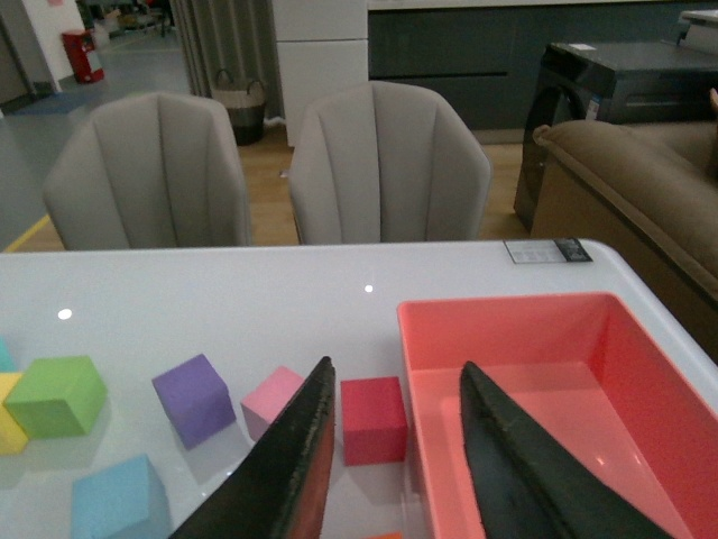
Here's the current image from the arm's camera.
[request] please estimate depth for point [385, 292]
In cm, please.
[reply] 68.3 centimeters
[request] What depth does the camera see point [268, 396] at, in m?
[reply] 0.434 meters
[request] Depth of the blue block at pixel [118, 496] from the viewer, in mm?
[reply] 354 millimeters
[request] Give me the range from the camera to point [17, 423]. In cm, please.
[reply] 45.4 centimeters
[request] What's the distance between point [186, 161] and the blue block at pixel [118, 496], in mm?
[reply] 865 millimeters
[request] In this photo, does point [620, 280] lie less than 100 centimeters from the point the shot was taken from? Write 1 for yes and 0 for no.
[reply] 1
